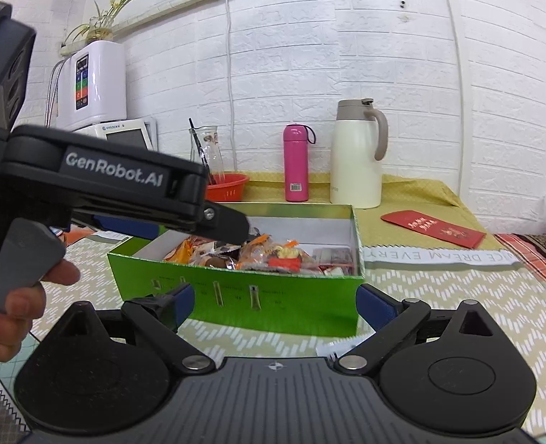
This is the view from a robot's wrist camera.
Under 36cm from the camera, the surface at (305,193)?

no

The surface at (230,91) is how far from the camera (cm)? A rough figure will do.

72cm

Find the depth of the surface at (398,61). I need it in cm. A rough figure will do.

56cm

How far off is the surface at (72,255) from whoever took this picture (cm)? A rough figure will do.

42cm

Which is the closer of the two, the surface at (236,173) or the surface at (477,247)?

the surface at (477,247)

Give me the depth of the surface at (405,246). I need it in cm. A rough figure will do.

39cm

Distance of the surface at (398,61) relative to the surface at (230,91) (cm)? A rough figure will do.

49cm

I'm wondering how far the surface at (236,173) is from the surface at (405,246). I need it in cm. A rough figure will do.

54cm

